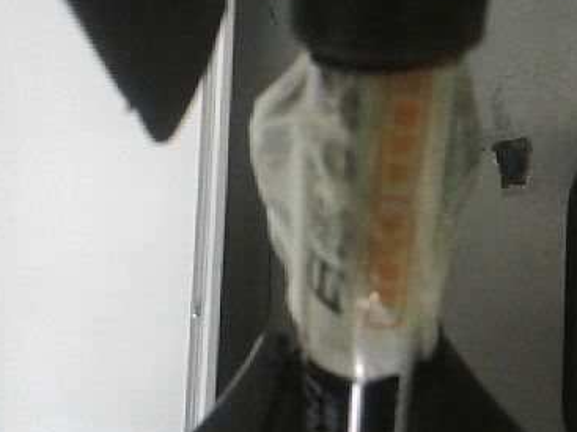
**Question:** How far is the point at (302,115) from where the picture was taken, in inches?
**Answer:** Roughly 3.4 in.

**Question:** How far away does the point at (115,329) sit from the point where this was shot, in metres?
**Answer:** About 0.368 m.

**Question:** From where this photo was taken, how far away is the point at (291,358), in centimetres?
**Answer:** About 10.2 cm from the camera.

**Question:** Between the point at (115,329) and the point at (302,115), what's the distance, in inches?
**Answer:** The distance is about 11.8 in.

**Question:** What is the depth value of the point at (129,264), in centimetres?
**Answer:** Roughly 37.0 cm from the viewpoint.

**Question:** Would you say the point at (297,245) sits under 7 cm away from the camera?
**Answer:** No.

